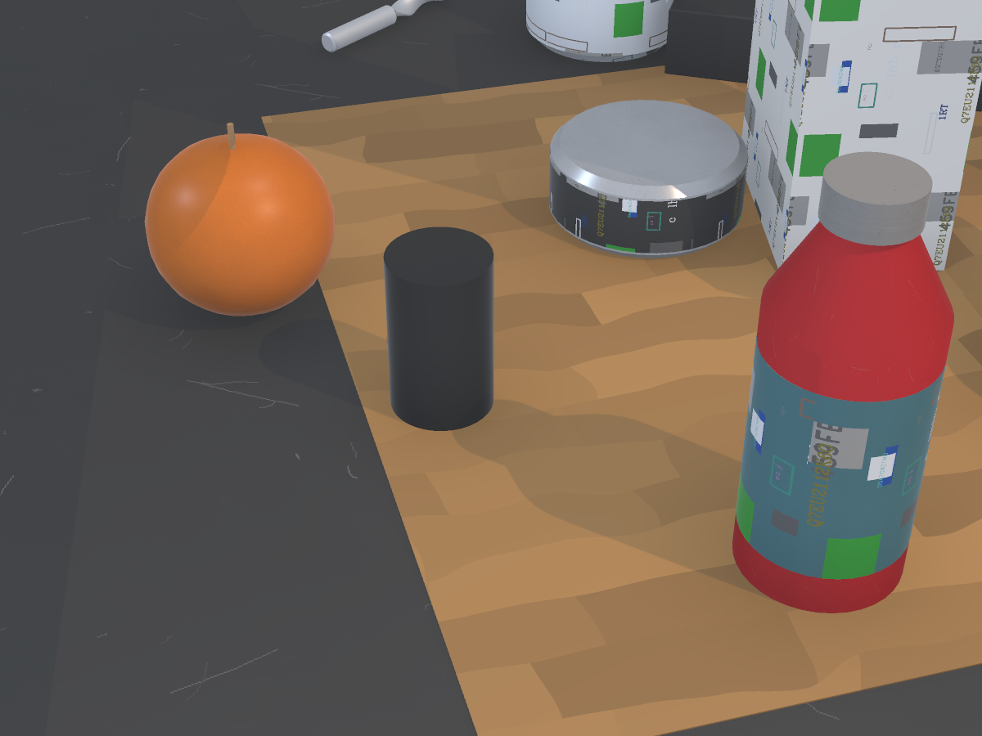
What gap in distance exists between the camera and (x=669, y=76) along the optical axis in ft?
2.690

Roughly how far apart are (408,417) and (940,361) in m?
0.202

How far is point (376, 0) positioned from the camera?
2.946 ft

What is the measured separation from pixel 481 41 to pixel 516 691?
0.458 m

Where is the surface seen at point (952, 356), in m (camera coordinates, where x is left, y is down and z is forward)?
(-0.179, -0.005, 0.625)

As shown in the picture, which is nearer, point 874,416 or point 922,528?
point 874,416

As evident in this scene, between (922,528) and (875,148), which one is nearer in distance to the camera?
(922,528)

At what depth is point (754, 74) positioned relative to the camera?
708 mm

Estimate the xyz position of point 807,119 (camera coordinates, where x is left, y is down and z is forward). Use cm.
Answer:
(-12.3, -9.7, 62.7)

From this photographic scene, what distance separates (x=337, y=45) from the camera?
2.755 feet

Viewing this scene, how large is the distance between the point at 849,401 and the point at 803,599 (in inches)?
3.16

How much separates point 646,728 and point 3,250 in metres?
0.367

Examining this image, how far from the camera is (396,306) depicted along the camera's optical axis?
563 mm

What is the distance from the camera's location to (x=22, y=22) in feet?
2.871

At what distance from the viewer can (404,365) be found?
22.67 inches

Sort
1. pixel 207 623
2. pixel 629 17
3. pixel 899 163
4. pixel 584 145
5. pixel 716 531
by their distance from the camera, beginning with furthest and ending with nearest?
pixel 629 17 > pixel 584 145 > pixel 716 531 > pixel 207 623 > pixel 899 163

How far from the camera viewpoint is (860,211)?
442mm
